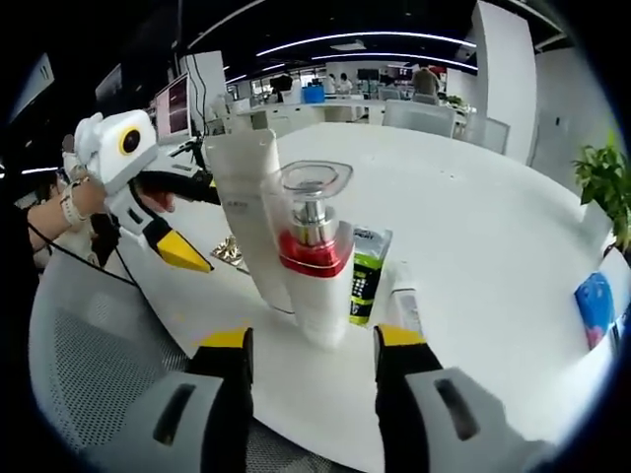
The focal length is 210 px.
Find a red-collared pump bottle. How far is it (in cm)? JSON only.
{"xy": [314, 240], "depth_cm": 10.2}
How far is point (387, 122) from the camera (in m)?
1.039
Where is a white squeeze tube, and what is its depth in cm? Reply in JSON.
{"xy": [242, 158], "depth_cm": 10.1}
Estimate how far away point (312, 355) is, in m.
0.177
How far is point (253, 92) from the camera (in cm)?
452.2
